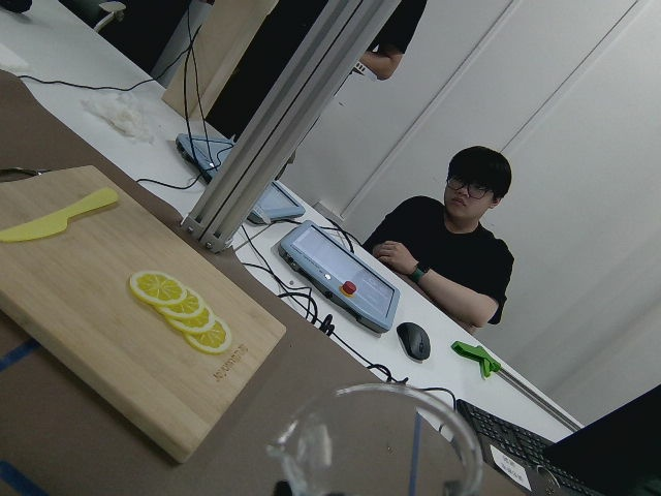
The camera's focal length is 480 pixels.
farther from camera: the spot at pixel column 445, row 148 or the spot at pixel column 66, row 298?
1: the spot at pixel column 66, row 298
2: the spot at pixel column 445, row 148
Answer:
2: the spot at pixel column 445, row 148
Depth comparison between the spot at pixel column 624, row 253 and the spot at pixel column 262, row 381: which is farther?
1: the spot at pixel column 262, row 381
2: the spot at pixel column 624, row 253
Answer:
2: the spot at pixel column 624, row 253
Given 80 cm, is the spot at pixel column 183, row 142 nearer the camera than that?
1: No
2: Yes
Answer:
1: No
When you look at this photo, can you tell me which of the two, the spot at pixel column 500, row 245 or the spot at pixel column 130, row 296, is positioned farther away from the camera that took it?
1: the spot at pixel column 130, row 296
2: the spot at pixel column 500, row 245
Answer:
2: the spot at pixel column 500, row 245
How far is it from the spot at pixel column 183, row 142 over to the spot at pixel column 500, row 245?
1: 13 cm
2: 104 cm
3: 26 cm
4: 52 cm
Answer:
2: 104 cm
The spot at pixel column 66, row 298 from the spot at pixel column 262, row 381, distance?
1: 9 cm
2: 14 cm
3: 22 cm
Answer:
3: 22 cm
